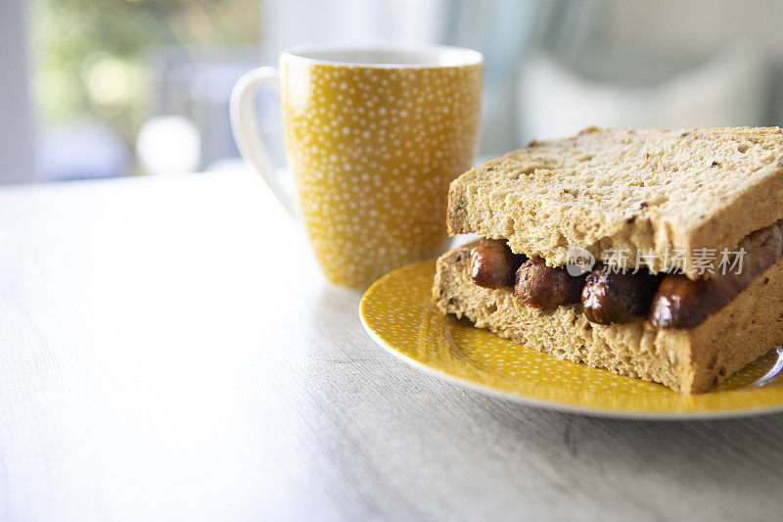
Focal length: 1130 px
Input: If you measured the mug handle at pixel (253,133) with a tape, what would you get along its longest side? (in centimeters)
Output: about 6.6cm
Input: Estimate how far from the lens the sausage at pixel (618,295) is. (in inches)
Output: about 15.1in
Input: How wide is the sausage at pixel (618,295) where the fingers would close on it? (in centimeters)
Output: about 2.6cm
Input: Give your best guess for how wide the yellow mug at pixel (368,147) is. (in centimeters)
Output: about 9.9cm
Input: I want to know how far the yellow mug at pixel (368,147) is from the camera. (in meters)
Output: about 0.457m
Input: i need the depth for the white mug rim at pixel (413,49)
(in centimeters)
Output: about 50.7cm
